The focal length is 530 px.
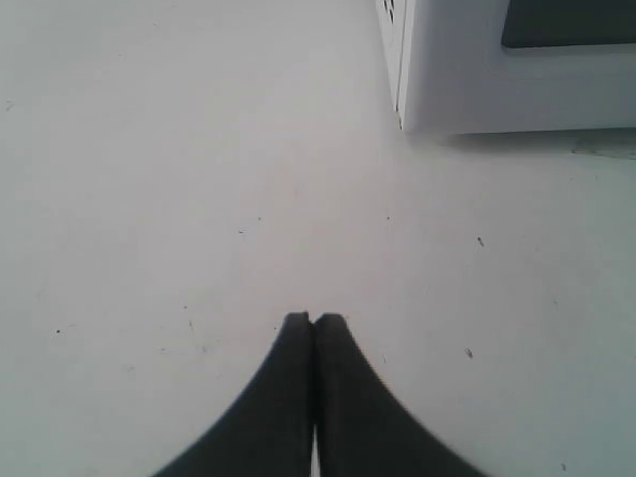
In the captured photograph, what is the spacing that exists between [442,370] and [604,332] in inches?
3.19

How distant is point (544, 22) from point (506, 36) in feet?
0.065

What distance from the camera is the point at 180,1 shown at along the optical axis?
54.9cm

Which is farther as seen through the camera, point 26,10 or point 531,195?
point 26,10

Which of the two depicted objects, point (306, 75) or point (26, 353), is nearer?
point (26, 353)

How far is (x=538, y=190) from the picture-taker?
330 millimetres

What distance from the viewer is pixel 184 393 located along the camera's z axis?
23.8 centimetres

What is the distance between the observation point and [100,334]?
0.855 ft

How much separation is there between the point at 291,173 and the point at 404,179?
0.074 metres

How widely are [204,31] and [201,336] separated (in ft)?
1.120

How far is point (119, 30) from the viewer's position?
1.655 feet

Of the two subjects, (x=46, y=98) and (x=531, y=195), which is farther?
(x=46, y=98)

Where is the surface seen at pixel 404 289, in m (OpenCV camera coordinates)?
(0.045, 0.026, 0.278)

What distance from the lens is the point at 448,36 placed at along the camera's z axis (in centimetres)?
28.2

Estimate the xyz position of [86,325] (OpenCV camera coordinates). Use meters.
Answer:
(-0.114, 0.043, 0.264)

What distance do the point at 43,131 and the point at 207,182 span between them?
0.145 meters

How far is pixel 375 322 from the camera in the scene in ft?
0.865

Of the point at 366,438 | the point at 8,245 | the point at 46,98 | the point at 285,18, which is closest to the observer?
the point at 366,438

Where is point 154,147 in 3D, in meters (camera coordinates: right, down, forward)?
(-0.115, -0.064, 0.370)

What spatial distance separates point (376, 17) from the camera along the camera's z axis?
1.672ft

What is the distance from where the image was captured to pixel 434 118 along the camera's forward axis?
0.327 meters

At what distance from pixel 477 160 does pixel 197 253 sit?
0.626 ft

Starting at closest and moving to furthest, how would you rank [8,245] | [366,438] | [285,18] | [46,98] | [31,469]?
[366,438], [31,469], [8,245], [46,98], [285,18]
